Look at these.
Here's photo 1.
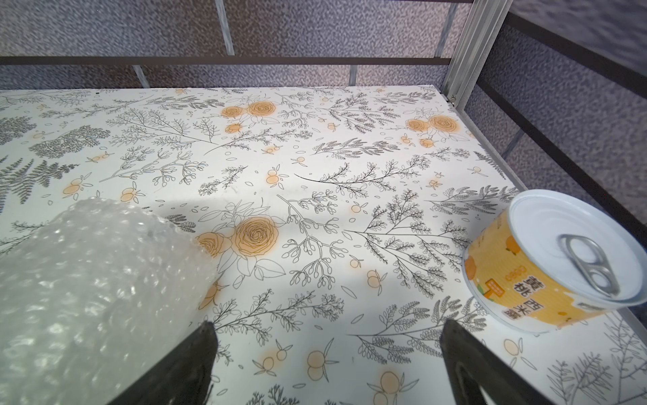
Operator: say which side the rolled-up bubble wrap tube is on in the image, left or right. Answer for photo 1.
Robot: left
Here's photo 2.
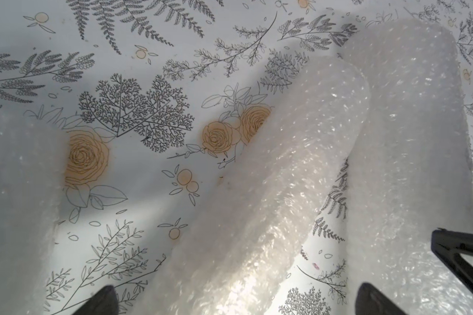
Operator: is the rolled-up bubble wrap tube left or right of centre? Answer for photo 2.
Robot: right
